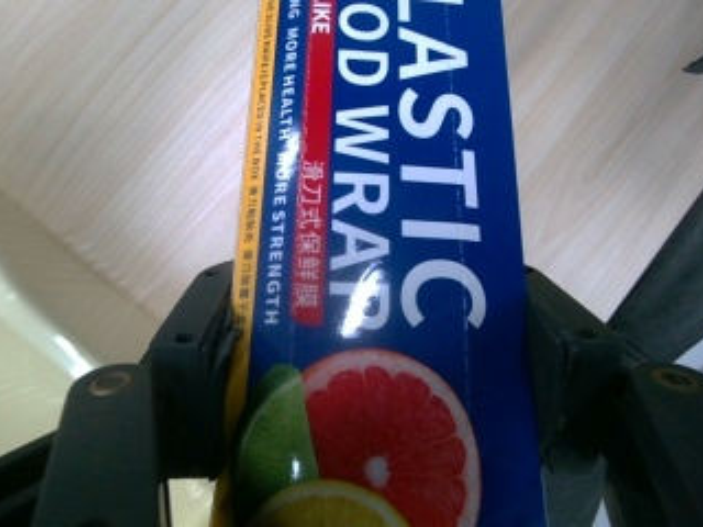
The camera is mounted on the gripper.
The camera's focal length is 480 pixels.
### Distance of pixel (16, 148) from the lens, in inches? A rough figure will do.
12 in

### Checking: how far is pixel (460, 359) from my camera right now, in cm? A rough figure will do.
8 cm

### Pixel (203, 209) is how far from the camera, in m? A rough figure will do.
0.31 m

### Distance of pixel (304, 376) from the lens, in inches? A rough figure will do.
3 in

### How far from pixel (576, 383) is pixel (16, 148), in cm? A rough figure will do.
35 cm

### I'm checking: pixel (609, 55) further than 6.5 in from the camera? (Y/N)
Y

